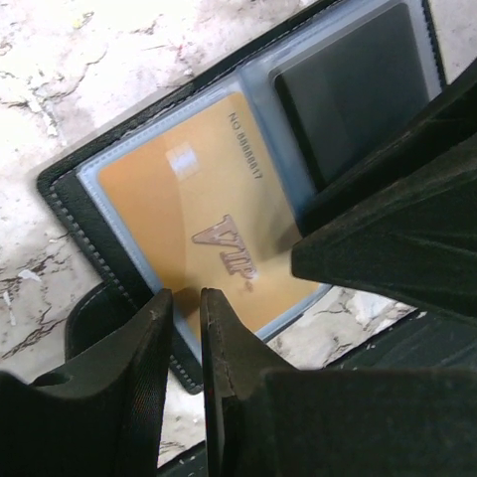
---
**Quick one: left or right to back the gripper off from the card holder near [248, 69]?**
left

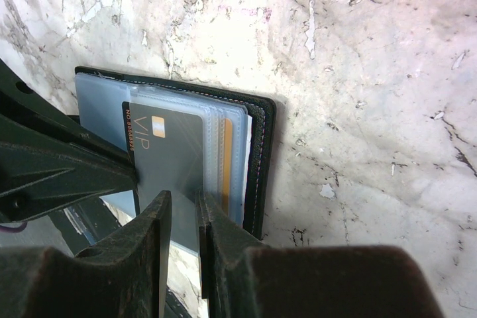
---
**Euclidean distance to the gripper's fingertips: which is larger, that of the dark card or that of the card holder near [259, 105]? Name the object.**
card holder

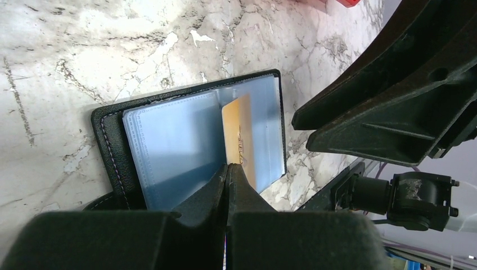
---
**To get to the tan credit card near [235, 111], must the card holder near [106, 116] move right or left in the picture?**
right

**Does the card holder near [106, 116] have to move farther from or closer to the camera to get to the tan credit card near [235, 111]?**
farther

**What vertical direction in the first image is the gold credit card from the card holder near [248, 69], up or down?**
down

